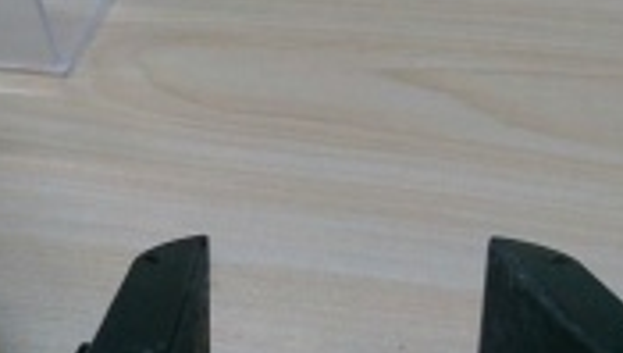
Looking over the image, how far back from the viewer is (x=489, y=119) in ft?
0.640

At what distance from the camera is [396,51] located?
21.6 cm

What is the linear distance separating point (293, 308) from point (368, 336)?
16 millimetres

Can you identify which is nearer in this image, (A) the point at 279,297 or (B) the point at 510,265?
(B) the point at 510,265

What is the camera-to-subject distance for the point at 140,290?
0.085m

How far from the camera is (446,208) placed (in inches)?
6.87

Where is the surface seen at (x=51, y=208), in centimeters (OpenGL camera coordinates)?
(-6.0, -0.8, -17.7)

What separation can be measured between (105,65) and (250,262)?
82mm

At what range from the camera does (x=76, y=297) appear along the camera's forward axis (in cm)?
16.0

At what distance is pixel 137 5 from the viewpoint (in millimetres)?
235

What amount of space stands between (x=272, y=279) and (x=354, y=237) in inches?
0.83

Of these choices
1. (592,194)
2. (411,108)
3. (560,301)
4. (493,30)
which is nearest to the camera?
(560,301)

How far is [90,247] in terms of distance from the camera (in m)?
0.169

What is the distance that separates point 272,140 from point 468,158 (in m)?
0.047

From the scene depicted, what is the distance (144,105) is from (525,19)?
0.356 feet

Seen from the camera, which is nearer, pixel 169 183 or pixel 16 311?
pixel 16 311

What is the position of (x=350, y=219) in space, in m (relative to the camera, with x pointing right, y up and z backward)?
(0.009, -0.010, -0.173)

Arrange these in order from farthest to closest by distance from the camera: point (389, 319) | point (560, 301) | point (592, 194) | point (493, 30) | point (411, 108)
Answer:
point (493, 30) > point (411, 108) > point (592, 194) > point (389, 319) > point (560, 301)

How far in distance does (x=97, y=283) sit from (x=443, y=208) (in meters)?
0.077

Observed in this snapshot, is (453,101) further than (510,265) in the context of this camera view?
Yes

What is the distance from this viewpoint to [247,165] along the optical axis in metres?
0.186

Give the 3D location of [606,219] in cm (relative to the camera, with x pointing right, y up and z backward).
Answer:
(6.4, -1.0, -17.2)

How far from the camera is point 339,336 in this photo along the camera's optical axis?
0.496ft
